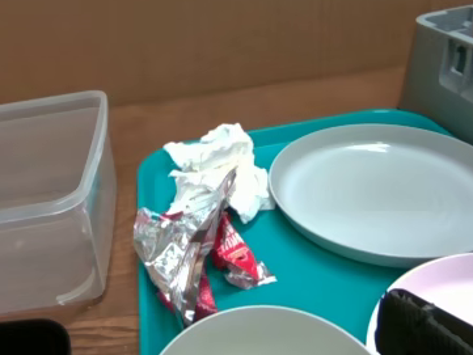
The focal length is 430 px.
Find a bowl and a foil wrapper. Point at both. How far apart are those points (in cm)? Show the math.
Bowl: at (270, 342), depth: about 22.8 cm
Foil wrapper: at (173, 236), depth: about 29.3 cm
Offset in the image plane: about 6.9 cm
Depth offset = 29.3 - 22.8 = 6.5 cm
Straight-line distance = sqrt(offset in the image plane^2 + depth offset^2) = sqrt(6.9^2 + 6.5^2) = 9.5 cm
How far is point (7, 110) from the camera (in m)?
0.401
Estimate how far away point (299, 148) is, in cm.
41.2
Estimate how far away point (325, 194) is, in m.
0.370
